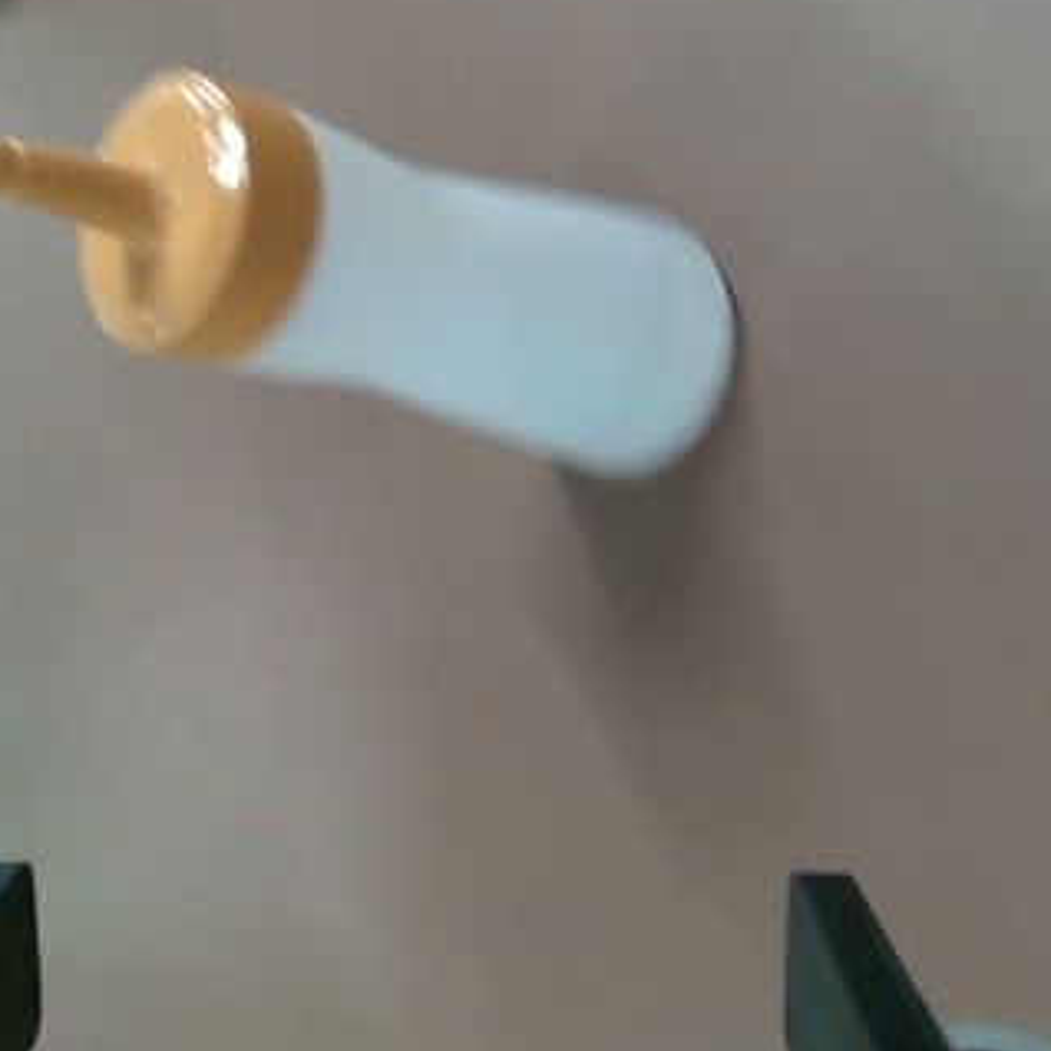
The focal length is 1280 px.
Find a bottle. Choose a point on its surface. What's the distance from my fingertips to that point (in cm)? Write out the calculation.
Where the fingertips would meet: pixel (422, 897), depth: about 16.4 cm
Bottle: pixel (252, 242), depth: about 22.5 cm
Forward = object depth - fingertip depth = 22.5 - 16.4 = 6.1 cm
Right of the fingertips: about -3.4 cm
Down from the fingertips: about -9.3 cm
Straight-line distance = sqrt(forward^2 + right^2 + down^2) = sqrt(6.1^2 + (-3.4)^2 + (-9.3)^2) = 11.6 cm
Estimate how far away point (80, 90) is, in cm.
56.7
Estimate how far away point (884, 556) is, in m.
0.302
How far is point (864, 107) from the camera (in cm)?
31.9
